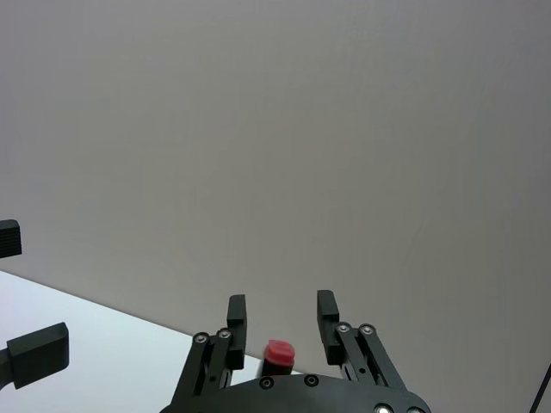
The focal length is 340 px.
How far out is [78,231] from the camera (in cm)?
42.2

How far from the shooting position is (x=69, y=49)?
14.36 inches

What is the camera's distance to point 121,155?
0.379 m

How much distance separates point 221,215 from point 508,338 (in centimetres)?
30.4

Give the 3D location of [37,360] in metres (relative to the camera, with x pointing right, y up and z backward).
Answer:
(-0.090, -0.059, -0.128)

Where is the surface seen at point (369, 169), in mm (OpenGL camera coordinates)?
(88, 35, -313)

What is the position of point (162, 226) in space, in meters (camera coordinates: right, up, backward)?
(-0.128, -0.023, -0.388)

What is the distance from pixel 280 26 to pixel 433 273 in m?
0.269

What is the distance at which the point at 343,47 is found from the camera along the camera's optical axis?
0.294 meters

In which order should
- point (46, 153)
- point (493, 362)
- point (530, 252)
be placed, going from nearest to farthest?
point (530, 252), point (493, 362), point (46, 153)

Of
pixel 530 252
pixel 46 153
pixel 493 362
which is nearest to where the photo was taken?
pixel 530 252

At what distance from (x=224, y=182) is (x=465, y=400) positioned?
13.13 inches

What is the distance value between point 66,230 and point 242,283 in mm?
239

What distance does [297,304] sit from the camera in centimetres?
36.6

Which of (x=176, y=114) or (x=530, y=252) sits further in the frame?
(x=176, y=114)

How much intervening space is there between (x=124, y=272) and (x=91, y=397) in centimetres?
14.6

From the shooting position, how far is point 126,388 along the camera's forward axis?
325 mm

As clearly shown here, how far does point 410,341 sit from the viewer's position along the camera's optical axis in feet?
1.125

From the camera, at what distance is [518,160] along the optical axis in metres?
0.278

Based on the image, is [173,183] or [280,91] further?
[173,183]

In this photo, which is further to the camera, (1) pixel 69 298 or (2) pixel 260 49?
(1) pixel 69 298

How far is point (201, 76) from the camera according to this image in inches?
13.12

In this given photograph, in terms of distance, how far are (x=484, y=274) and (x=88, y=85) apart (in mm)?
446
